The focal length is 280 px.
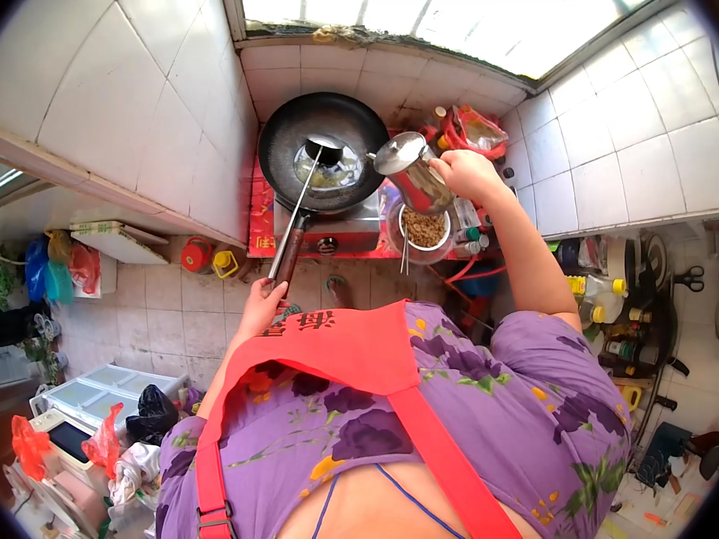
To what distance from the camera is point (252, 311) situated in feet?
1.57

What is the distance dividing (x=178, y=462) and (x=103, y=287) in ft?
5.37

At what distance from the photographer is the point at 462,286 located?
4.426 ft

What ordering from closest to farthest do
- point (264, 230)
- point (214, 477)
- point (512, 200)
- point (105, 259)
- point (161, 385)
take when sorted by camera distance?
point (214, 477), point (512, 200), point (264, 230), point (161, 385), point (105, 259)

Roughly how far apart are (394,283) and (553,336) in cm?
122.1

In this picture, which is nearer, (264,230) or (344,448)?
(344,448)

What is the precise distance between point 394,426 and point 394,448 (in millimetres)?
20

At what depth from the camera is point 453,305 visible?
1484mm

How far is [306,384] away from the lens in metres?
0.24

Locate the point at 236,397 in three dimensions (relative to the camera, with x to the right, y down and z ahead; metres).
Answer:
(-0.120, 0.127, 0.233)

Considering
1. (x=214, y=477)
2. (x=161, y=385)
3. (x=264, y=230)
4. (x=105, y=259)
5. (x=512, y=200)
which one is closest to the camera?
(x=214, y=477)

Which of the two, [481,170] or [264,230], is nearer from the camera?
[481,170]

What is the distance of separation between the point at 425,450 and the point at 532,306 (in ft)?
0.90

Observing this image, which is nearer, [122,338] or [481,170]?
[481,170]

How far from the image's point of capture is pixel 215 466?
171mm

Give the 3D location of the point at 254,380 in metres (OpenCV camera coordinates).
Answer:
(-0.103, 0.111, 0.245)

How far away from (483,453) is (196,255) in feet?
3.83

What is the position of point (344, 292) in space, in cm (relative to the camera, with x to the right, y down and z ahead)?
(-7.6, 11.4, 136.9)

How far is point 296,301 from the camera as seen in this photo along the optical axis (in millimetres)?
1353

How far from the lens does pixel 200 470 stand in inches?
6.45

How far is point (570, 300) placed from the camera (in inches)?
12.06

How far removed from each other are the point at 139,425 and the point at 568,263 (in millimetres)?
1409

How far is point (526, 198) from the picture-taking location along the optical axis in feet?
2.24
